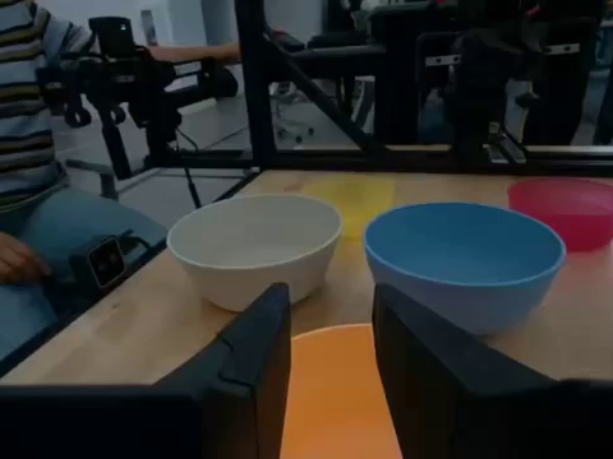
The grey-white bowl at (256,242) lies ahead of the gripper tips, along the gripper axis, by 35.7 cm.
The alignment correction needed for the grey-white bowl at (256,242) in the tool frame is 4.6 cm left and 12.9 cm down.
